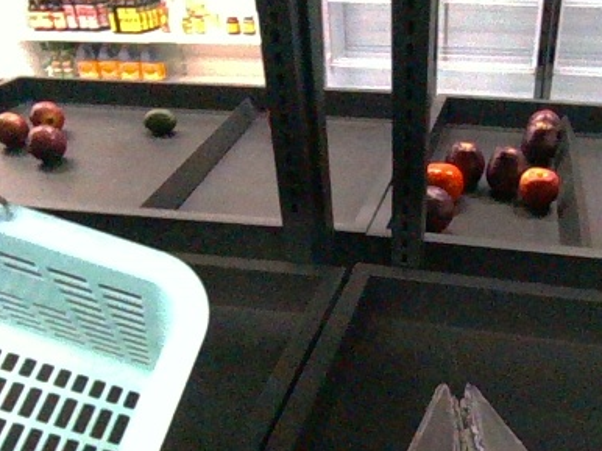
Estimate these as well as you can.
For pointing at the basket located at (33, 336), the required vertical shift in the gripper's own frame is down.
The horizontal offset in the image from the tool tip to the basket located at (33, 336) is 272 millimetres to the left.
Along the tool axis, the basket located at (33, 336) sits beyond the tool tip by 288 millimetres.
